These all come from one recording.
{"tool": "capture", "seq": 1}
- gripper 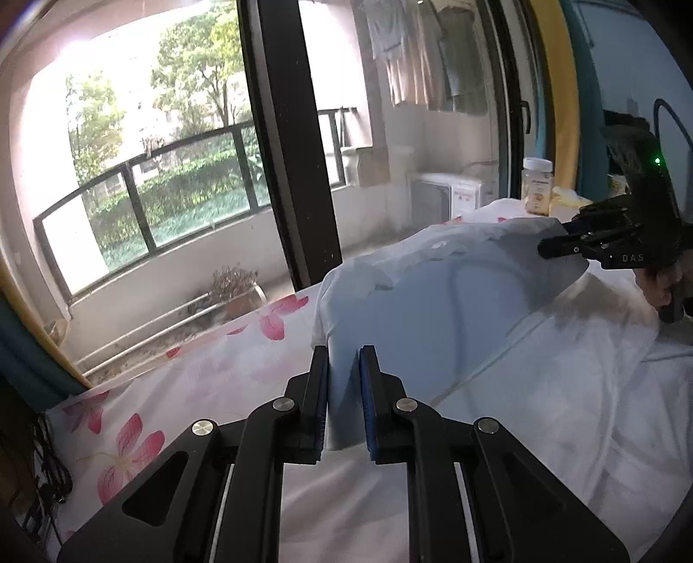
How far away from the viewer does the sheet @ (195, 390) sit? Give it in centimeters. 21.6 cm
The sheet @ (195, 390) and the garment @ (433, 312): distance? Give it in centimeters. 22.4 cm
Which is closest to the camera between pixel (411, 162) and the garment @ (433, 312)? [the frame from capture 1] The garment @ (433, 312)
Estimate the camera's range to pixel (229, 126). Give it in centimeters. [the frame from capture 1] 135.3 cm
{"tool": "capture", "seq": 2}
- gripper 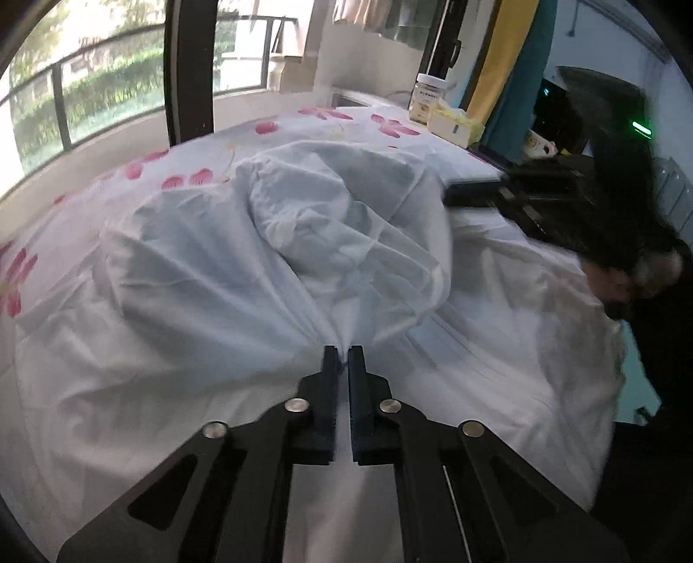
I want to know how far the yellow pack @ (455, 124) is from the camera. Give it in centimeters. 39.2 cm
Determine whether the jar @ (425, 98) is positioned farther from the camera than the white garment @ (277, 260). Yes
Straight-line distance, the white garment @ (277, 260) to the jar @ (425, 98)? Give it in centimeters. 50.3 cm
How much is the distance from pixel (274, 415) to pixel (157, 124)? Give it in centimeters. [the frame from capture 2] 180.0 cm
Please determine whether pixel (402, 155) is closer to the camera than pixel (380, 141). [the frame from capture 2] Yes
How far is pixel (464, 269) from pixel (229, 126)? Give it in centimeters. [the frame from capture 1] 171.6 cm
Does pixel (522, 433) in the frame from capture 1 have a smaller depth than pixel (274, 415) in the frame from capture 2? No
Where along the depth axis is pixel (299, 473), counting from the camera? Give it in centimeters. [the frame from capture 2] 9.2 cm
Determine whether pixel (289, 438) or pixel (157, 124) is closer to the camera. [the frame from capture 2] Pixel (289, 438)
